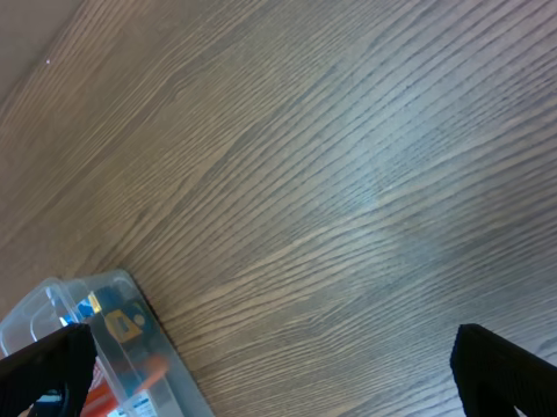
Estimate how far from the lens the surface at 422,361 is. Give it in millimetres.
Approx. 342 mm
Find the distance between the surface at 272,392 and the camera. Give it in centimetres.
Approx. 40.4 cm
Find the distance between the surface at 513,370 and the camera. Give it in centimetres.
Approx. 7.3 cm
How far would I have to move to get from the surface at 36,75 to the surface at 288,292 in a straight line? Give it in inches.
Approx. 17.4 in
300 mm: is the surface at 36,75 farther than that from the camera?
Yes
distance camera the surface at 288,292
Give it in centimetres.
Approx. 38.5 cm
